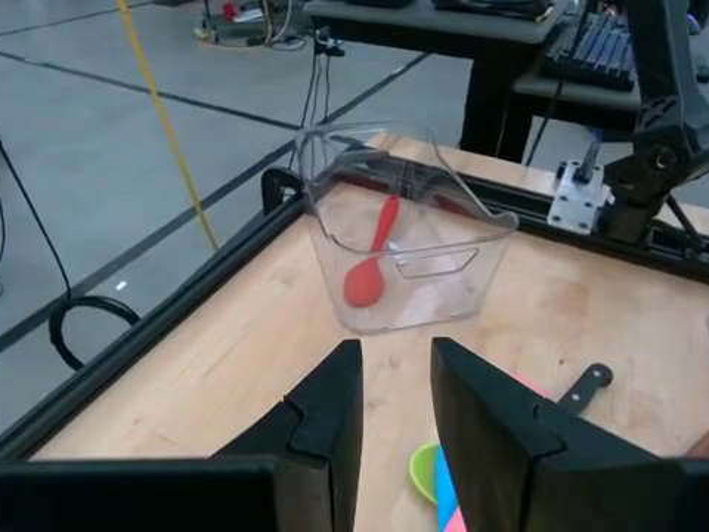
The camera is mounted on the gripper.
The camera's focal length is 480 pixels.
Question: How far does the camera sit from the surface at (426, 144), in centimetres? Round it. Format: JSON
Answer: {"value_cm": 65}

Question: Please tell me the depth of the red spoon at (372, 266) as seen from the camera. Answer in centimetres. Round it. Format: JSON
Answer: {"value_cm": 40}

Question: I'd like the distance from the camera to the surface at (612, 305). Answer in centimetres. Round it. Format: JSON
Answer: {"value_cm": 49}

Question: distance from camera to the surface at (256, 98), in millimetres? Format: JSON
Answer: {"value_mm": 3306}

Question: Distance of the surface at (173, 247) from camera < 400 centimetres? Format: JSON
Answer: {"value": true}

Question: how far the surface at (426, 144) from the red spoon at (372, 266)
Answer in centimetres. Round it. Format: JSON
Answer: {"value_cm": 31}

